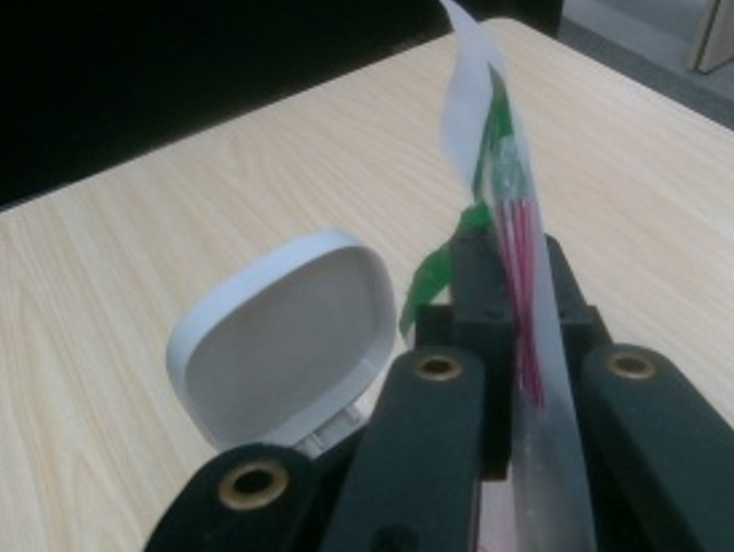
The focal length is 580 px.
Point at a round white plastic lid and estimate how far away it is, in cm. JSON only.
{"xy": [279, 344], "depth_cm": 18.3}
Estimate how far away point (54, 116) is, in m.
0.89
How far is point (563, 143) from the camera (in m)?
0.49
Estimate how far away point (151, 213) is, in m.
0.44
